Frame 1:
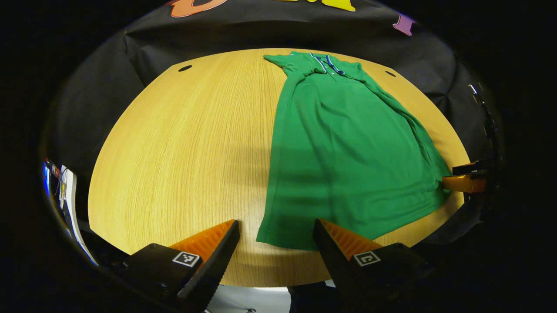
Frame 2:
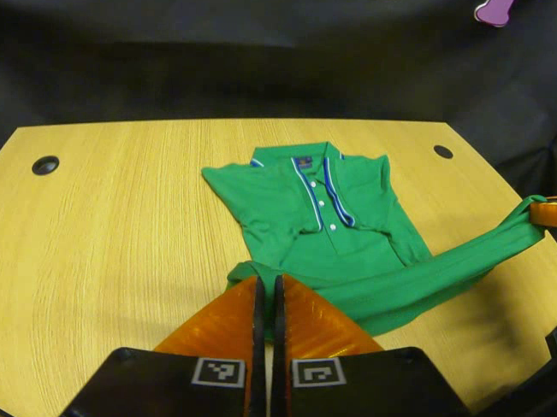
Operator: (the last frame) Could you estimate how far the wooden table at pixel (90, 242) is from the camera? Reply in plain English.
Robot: The distance between the lens and the wooden table at pixel (90, 242) is 25.4 centimetres.
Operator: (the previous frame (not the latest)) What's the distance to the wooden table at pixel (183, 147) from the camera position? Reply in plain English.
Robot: The depth of the wooden table at pixel (183, 147) is 15.2 centimetres.
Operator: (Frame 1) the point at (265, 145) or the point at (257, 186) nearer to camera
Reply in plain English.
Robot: Comparing how far the point at (265, 145) and the point at (257, 186) are from the camera, the nearer is the point at (257, 186).
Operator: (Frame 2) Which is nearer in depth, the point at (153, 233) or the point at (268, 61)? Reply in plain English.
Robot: Comparing how far the point at (153, 233) and the point at (268, 61) are from the camera, the nearer is the point at (153, 233).
